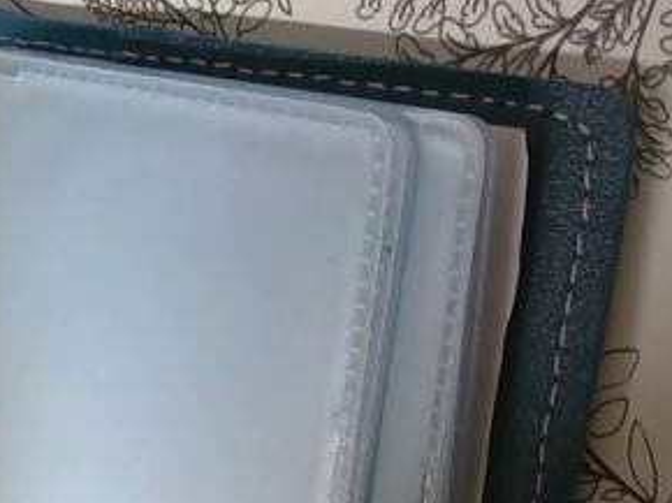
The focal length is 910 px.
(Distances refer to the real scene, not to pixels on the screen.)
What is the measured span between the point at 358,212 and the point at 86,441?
4.3cm

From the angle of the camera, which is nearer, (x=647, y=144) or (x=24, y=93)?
(x=647, y=144)

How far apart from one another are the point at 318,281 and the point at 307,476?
1.9cm

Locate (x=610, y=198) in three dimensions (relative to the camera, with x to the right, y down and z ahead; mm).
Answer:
(25, -5, 83)

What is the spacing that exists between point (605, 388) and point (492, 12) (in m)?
0.04

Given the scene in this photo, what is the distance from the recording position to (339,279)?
0.280 feet

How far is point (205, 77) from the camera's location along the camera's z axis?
10.5 cm

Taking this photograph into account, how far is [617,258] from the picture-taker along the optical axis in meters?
0.08

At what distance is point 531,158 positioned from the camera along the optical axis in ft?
0.27

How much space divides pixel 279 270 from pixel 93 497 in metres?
0.04

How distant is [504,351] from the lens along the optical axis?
0.273 feet

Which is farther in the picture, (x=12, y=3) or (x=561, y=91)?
(x=12, y=3)

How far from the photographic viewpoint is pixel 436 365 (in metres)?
0.08

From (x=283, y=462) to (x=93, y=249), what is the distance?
0.103 ft

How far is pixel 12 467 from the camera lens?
0.11 meters

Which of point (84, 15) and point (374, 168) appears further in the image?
point (84, 15)

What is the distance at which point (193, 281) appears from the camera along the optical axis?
0.311 ft

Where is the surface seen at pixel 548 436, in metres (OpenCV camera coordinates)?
(0.020, 0.017, 0.083)

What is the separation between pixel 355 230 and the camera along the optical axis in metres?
0.08

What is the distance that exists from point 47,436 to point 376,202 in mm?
51

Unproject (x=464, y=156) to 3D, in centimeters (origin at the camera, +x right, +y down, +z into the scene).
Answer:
(1.1, -0.8, 8.1)
